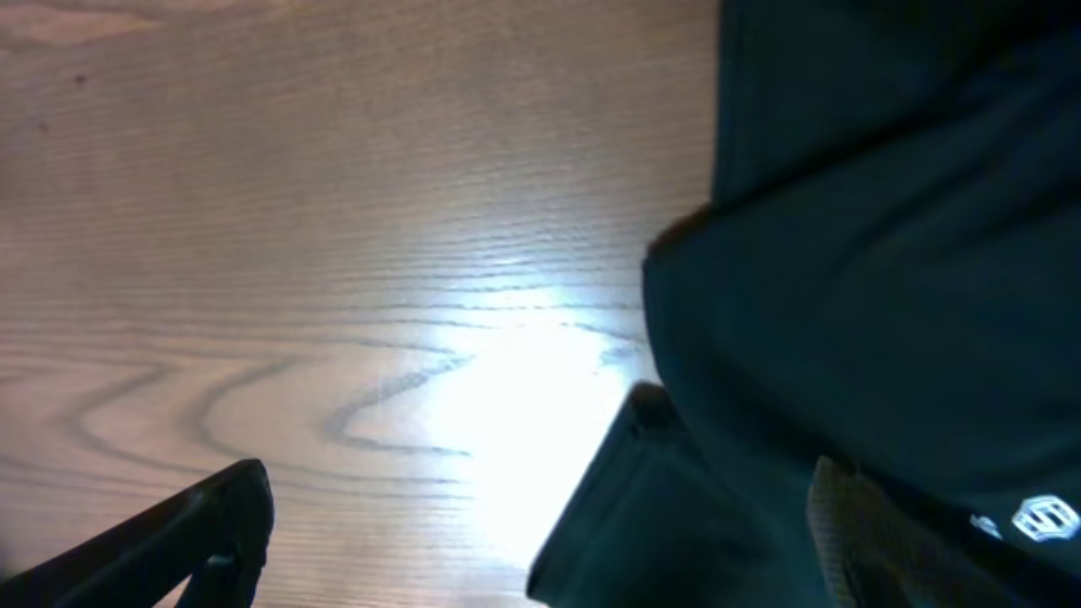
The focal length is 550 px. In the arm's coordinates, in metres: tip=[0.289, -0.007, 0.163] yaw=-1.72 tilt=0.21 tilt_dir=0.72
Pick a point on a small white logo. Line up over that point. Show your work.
Small white logo: at (1044, 517)
Where the gripper would land: (597, 269)
Error right in the picture ≈ 0.208 m
Error up in the picture ≈ -0.104 m
Picture right, in the arm's axes = (cos(yaw), sin(yaw)) = (cos(-1.72), sin(-1.72)) = (-0.149, -0.989)
Picture up, in the arm's axes = (-sin(yaw), cos(yaw)) = (0.989, -0.149)
Move = error right · picture right + error up · picture up = 0.208 · (-0.149, -0.989) + (-0.104) · (0.989, -0.149) = (-0.134, -0.190) m
Target = tip + move = (0.289, -0.007) + (-0.134, -0.190) = (0.155, -0.197) m
Distance to move = √((-0.134)² + (-0.190)²) = 0.232 m
Already lined up (within 0.02 m)? 0.232 ≥ 0.02, so no
